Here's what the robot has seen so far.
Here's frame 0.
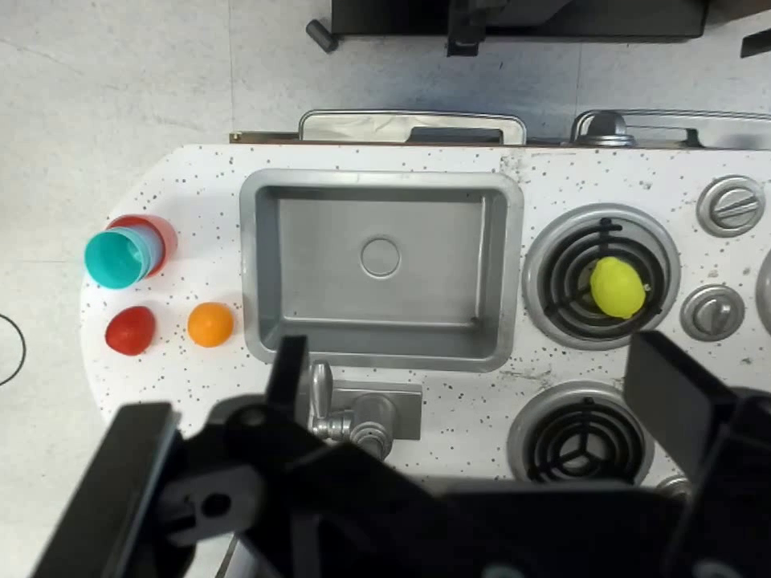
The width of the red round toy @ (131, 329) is 4.0 centimetres.
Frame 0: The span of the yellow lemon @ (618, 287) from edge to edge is 4.6 centimetres.
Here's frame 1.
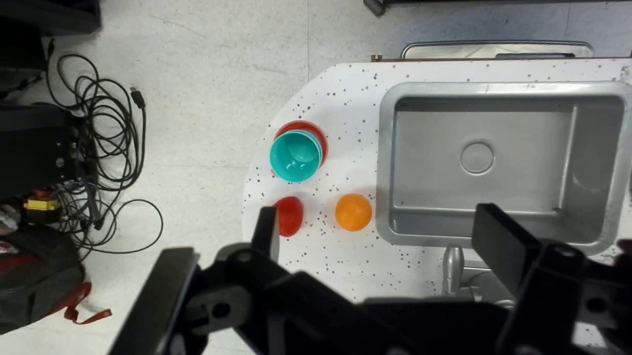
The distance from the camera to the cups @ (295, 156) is 35.0 centimetres.
